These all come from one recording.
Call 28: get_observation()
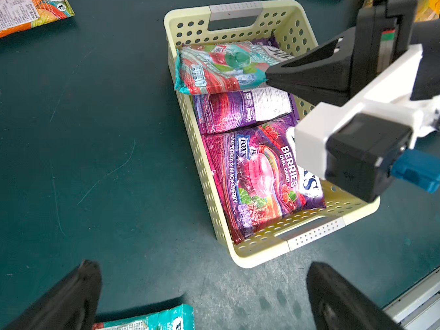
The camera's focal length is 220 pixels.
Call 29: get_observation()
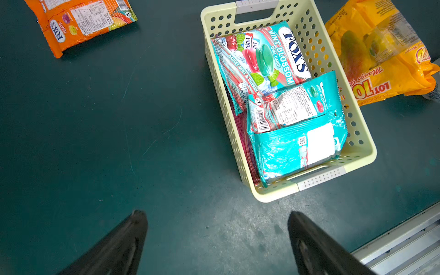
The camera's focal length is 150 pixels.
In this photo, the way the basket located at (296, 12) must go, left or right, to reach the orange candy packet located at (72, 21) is left.
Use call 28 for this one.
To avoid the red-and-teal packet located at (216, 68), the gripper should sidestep left.
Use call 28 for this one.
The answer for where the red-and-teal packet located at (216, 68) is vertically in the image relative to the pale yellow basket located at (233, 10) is down.
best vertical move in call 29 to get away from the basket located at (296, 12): down
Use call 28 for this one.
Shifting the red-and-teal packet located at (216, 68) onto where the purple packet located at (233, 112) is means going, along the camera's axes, 2.6 cm to the right, 3.8 cm down and 5.1 cm forward.
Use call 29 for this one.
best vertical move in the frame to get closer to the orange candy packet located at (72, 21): up
